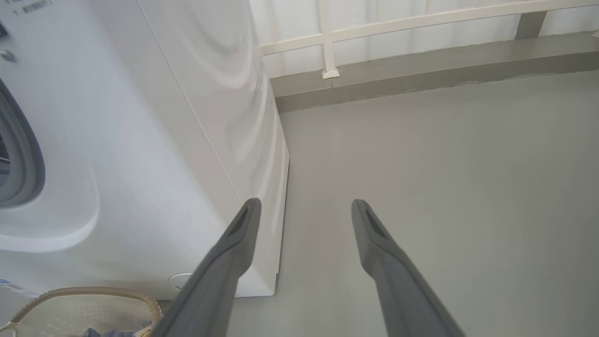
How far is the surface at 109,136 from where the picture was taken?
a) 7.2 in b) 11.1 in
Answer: a
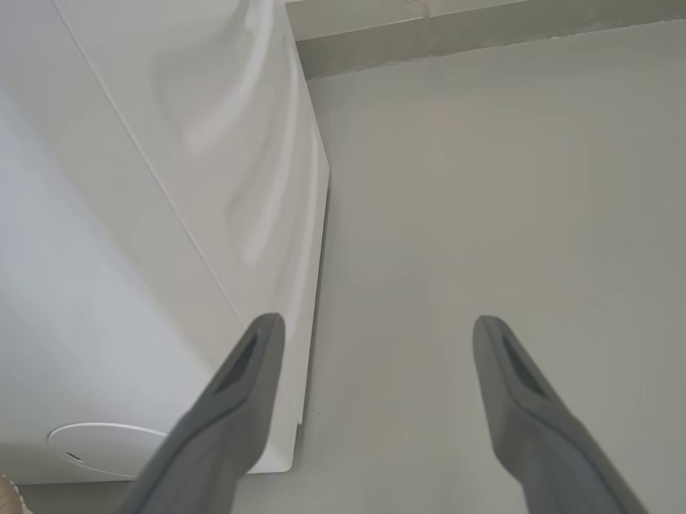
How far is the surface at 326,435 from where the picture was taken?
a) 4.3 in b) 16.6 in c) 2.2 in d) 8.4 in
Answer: b
